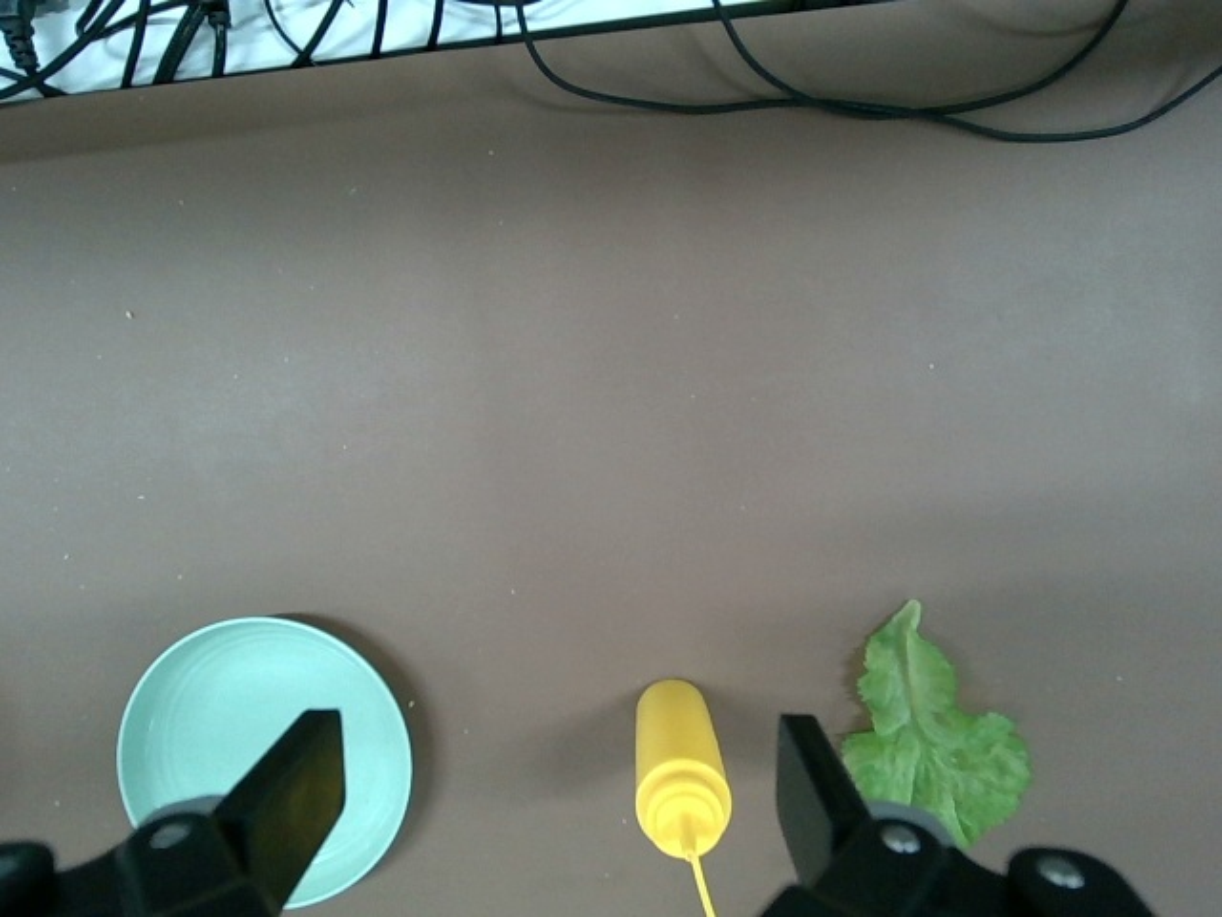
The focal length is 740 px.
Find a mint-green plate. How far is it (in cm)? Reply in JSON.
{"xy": [231, 686], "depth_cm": 50.5}
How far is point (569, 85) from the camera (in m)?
0.49
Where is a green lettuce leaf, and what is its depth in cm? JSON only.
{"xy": [930, 755], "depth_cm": 48.4}
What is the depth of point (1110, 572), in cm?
48.9
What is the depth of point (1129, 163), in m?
0.48
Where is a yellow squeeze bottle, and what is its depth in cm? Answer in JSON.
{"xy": [680, 772], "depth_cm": 36.3}
